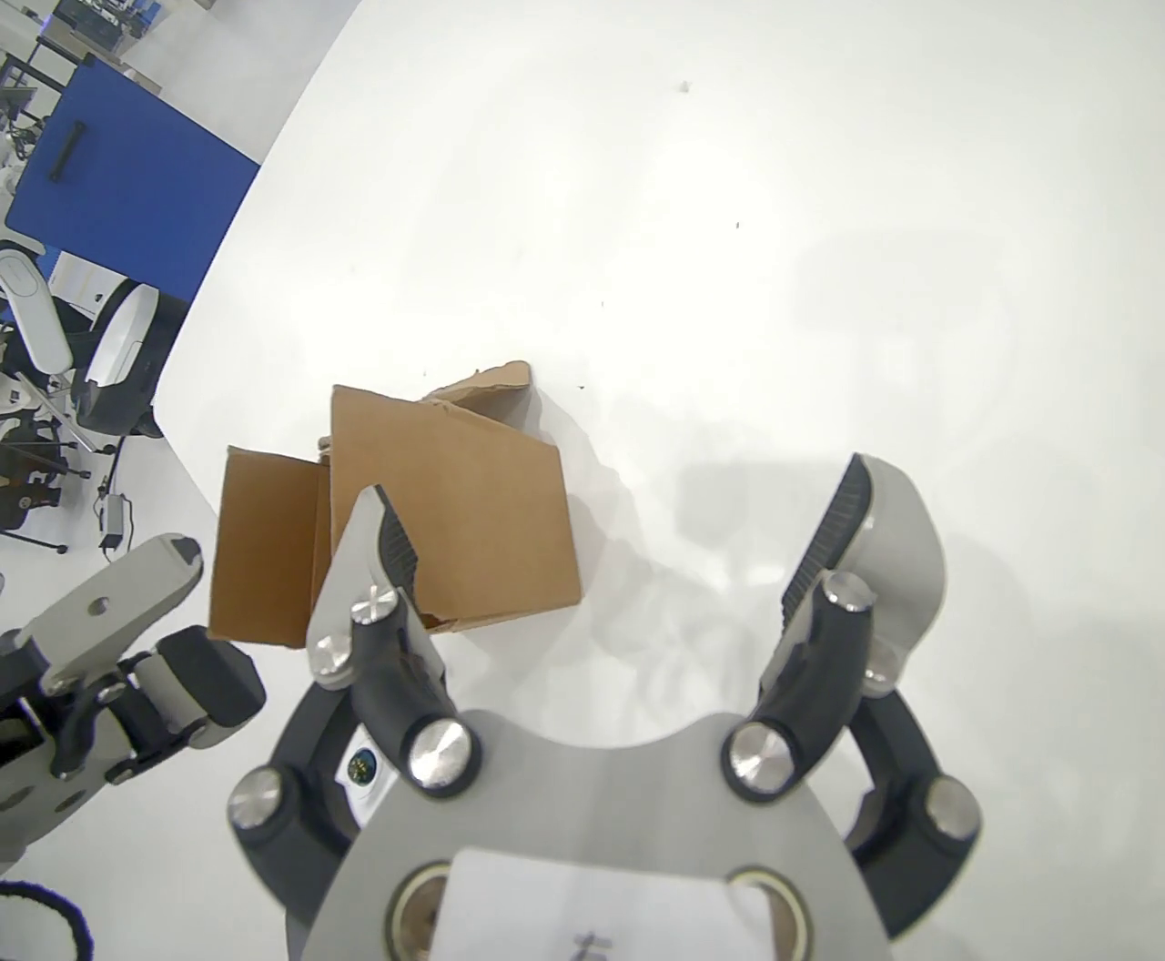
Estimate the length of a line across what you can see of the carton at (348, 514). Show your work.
Physical size ≈ 14.9 cm
Edge pixels: (218, 533), (563, 485)
Size in pixels = √((563 − 218)² + (533 − 485)²) = 348 px
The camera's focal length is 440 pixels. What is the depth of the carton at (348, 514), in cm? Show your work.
Depth = focal length × physical size / size in pixels = 440 × 14.9 / 348 = 18.8 cm
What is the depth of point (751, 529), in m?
0.185
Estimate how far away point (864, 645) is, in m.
0.073
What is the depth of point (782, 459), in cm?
18.6
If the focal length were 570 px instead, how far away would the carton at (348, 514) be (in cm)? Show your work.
Depth = focal length × physical size / size in pixels = 570 × 14.9 / 348 = 24.4 cm
